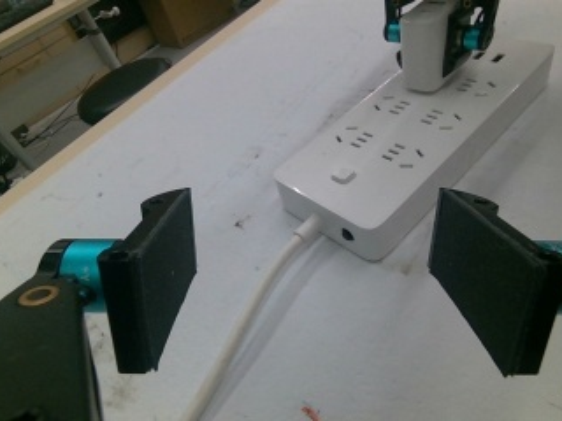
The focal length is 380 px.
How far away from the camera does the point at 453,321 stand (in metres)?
0.189

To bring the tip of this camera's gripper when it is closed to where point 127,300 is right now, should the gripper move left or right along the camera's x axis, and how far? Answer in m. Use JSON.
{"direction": "left", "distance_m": 0.039}

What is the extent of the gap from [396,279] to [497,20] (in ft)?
1.056

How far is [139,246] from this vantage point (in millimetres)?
76

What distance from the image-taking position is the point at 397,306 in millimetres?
202

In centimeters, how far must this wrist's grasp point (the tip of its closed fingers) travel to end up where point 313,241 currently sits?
13.1

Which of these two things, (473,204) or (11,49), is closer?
(473,204)

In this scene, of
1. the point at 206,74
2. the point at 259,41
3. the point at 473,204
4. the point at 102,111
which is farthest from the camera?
the point at 102,111

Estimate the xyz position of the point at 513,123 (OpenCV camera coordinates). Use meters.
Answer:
(0.167, -0.062, 0.272)

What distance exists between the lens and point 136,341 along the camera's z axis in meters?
0.076

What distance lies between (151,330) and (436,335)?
15.3 cm

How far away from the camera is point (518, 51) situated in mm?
280

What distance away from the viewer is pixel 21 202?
0.373 meters

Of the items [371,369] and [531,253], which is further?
[371,369]

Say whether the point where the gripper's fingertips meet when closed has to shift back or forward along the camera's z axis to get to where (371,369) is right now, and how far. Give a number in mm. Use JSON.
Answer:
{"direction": "forward", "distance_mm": 69}

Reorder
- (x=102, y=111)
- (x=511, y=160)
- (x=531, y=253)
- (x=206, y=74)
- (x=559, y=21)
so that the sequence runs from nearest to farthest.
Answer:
(x=531, y=253), (x=511, y=160), (x=559, y=21), (x=206, y=74), (x=102, y=111)

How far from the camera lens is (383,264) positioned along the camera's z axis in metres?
0.221

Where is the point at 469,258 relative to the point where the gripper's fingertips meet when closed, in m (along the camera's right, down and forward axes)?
(0.037, 0.004, -0.021)

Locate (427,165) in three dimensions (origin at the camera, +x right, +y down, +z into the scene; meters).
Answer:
(0.086, -0.026, 0.225)

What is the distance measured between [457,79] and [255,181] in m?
0.167

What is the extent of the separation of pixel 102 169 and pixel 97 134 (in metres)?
0.079

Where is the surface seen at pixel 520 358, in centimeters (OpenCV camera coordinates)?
(4.7, 2.9, 7.5)

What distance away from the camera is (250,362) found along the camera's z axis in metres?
0.201

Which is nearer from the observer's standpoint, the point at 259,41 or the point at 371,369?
the point at 371,369

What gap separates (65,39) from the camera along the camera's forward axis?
1.834 m

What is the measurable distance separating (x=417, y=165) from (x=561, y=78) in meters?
0.170

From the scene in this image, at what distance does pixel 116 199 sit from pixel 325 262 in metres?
0.204
